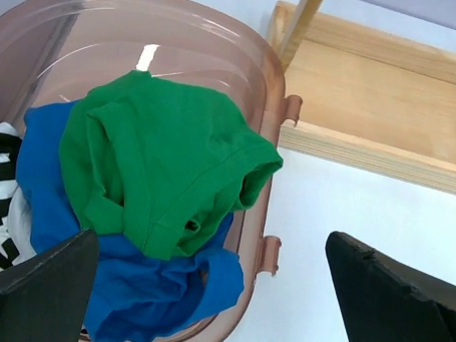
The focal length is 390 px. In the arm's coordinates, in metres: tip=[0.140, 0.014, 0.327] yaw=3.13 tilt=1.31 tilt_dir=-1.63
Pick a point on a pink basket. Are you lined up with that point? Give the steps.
Pink basket: at (200, 26)
Where the gripper would land if lowered vertically: (170, 315)
Gap right in the picture ≈ 0.015 m
Gap up in the picture ≈ 0.359 m
Picture right, in the arm's axes = (cos(yaw), sin(yaw)) = (cos(3.13), sin(3.13)) = (-1.000, 0.012)
Picture up, in the arm's axes = (-sin(yaw), cos(yaw)) = (-0.012, -1.000)
Move = gap right × picture right + gap up × picture up = 0.015 × (-1.000, 0.012) + 0.359 × (-0.012, -1.000) = (-0.019, -0.359) m
Target = tip + move = (0.140, 0.014) + (-0.019, -0.359) = (0.121, -0.345) m
Distance to move = √((-0.019)² + (-0.359)²) = 0.360 m
Lined up (within 0.02 m)? 0.360 ≥ 0.02, so no
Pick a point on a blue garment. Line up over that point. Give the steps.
Blue garment: at (150, 288)
Where the gripper would land if lowered vertically: (170, 315)
Gap right in the picture ≈ -0.021 m
Gap up in the picture ≈ 0.024 m
Picture right, in the arm's axes = (cos(yaw), sin(yaw)) = (cos(3.13), sin(3.13)) = (-1.000, 0.012)
Picture up, in the arm's axes = (-sin(yaw), cos(yaw)) = (-0.012, -1.000)
Move = gap right × picture right + gap up × picture up = -0.021 × (-1.000, 0.012) + 0.024 × (-0.012, -1.000) = (0.021, -0.024) m
Target = tip + move = (0.140, 0.014) + (0.021, -0.024) = (0.161, -0.010) m
Distance to move = √(0.021² + (-0.024)²) = 0.032 m
Lined up before the move (within 0.02 m)? 0.032 ≥ 0.02, so no
